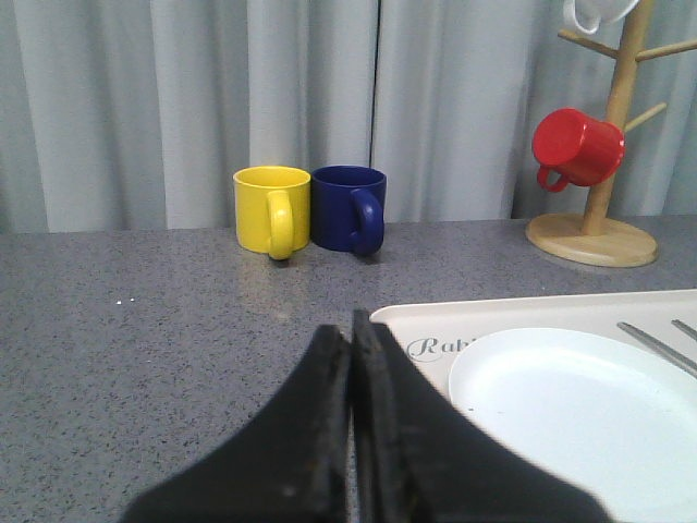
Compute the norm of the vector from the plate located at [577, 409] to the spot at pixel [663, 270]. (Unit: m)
Estimated: 0.306 metres.
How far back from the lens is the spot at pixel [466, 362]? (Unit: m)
It's about 0.404 metres away.
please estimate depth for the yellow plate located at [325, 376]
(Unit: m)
I can't tell, because I don't see any yellow plate.
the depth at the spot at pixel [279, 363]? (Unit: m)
0.420 metres from the camera.
